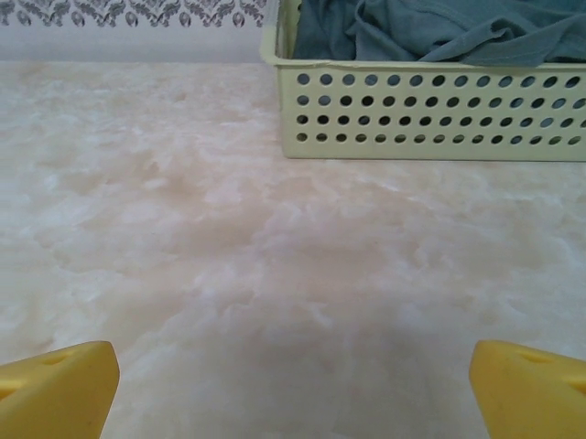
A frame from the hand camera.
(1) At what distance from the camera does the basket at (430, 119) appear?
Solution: Approx. 26.3 cm
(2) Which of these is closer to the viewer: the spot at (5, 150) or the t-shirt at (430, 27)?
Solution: The t-shirt at (430, 27)
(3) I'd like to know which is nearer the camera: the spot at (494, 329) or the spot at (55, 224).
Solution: The spot at (494, 329)
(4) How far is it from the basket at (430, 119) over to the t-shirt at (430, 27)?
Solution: Approx. 6.1 cm
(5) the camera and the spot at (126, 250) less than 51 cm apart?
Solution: Yep
